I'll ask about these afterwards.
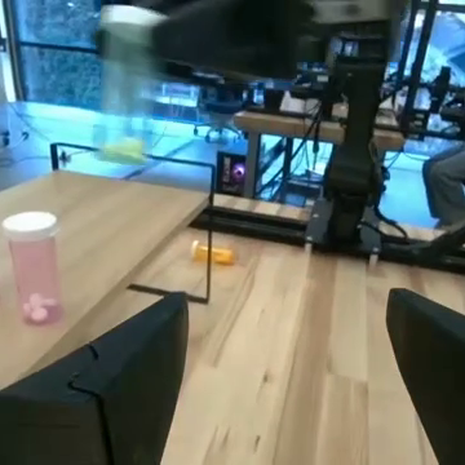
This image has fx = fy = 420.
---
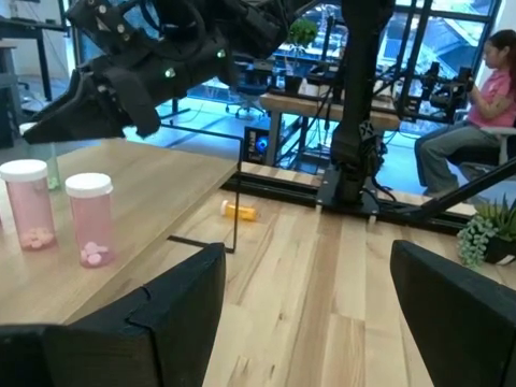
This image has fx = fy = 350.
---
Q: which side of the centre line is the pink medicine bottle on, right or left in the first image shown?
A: left
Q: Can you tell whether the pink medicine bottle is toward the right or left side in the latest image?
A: left
